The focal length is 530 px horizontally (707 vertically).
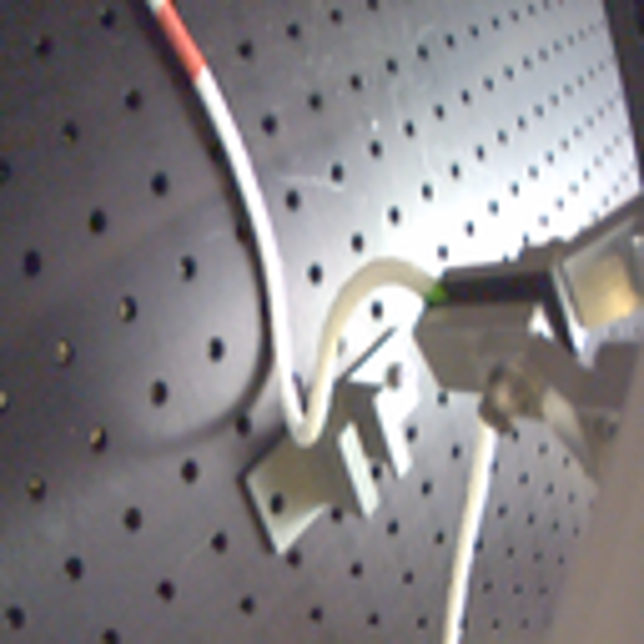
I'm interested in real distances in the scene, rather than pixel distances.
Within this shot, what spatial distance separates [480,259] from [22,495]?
0.759 ft

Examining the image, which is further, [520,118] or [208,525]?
[520,118]

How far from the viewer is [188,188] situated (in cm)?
18.2

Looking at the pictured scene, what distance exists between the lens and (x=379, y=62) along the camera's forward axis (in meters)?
0.233

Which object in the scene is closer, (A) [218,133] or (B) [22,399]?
(B) [22,399]

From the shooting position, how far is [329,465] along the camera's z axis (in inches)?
7.79

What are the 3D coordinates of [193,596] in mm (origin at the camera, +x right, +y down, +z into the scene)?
(-50, 76, 184)

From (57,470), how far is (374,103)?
17.4 cm

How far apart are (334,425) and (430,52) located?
0.489 ft

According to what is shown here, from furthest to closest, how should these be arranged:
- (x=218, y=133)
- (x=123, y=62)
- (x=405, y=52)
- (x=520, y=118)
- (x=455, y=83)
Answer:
(x=520, y=118)
(x=455, y=83)
(x=405, y=52)
(x=218, y=133)
(x=123, y=62)

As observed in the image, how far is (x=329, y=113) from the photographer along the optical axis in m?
0.217

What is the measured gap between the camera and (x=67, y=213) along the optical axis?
0.158 meters

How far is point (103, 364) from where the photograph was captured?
16.5cm

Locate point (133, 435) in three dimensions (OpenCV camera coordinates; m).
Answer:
(-0.066, 0.028, 0.171)

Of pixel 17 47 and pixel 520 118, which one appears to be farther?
pixel 520 118

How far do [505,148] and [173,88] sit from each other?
195 mm

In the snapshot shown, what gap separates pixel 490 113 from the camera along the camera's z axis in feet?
0.923

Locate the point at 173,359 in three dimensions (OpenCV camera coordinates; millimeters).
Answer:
(-54, 9, 180)

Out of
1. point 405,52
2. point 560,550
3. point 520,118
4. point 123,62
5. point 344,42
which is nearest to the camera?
point 123,62

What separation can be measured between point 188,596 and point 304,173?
0.132 m

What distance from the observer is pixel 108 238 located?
0.166 m

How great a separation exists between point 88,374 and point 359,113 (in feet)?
0.460

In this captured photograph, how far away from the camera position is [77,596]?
159 millimetres
